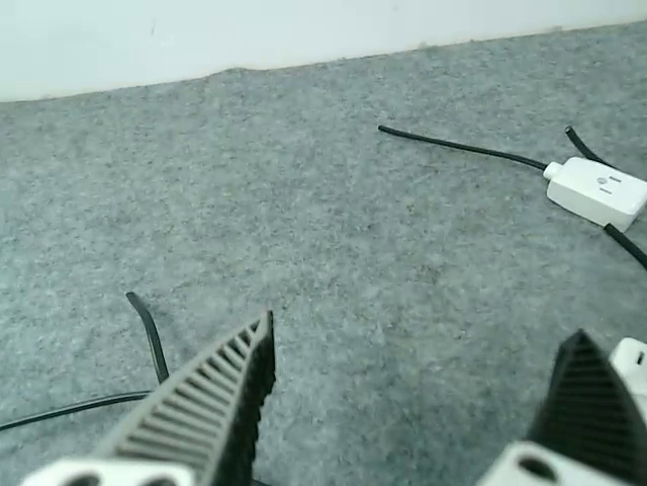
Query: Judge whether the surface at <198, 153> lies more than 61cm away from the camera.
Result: no
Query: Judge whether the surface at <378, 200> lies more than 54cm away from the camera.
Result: no
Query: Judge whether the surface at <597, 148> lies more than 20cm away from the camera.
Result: yes
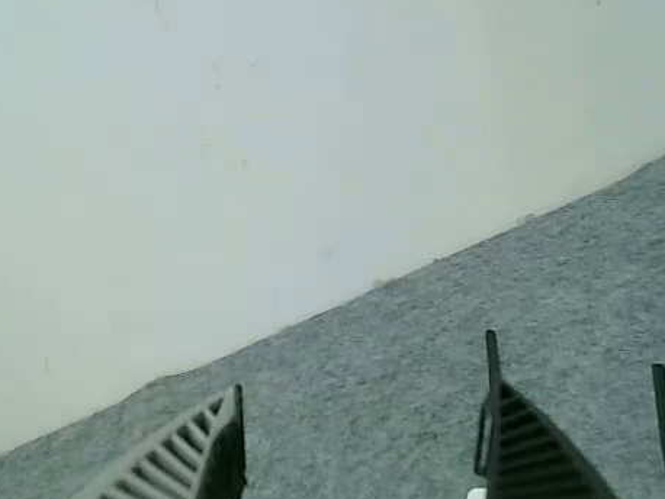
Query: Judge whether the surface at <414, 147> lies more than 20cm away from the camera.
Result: yes
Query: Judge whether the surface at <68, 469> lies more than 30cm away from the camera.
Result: yes
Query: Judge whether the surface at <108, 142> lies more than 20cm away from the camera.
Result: yes
